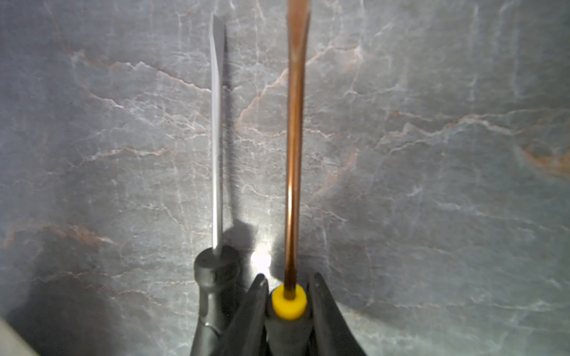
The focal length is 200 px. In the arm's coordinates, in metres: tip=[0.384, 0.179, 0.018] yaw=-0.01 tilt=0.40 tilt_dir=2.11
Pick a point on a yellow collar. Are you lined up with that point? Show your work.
Yellow collar: at (289, 307)
Going straight down, the gripper lands at: (286, 288)
Gap right in the image ≈ 0.005 m
Gap up in the image ≈ 0.005 m (measured parallel to the ground, though from here the point appears below the landing spot)
Image right, in the arm's axes = (cos(yaw), sin(yaw)) = (cos(-0.01), sin(-0.01)) = (1.000, -0.010)
Image up, in the arm's axes = (-sin(yaw), cos(yaw)) = (0.010, 1.000)
Move = gap right * image right + gap up * image up = 0.005 * (1.000, -0.010) + 0.005 * (0.010, 1.000) = (0.005, 0.005) m
Goal = tip + move = (0.384, 0.179) + (0.005, 0.005) = (0.389, 0.184) m
Distance to move = sqrt(0.005^2 + 0.005^2) = 0.007 m
Lined up (within 0.02 m)? 0.007 < 0.02, so yes
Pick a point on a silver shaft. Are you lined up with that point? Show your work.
Silver shaft: at (217, 138)
Going straight down, the gripper lands at: (286, 288)
Gap right in the image ≈ -0.035 m
Gap up in the image ≈ 0.065 m
Image right, in the arm's axes = (cos(yaw), sin(yaw)) = (cos(-0.01), sin(-0.01)) = (1.000, -0.010)
Image up, in the arm's axes = (-sin(yaw), cos(yaw)) = (0.010, 1.000)
Move = gap right * image right + gap up * image up = -0.035 * (1.000, -0.010) + 0.065 * (0.010, 1.000) = (-0.034, 0.065) m
Goal = tip + move = (0.384, 0.179) + (-0.034, 0.065) = (0.350, 0.244) m
Distance to move = sqrt((-0.034)^2 + 0.065^2) = 0.073 m
Lined up (within 0.02 m)? 0.073 >= 0.02, so no
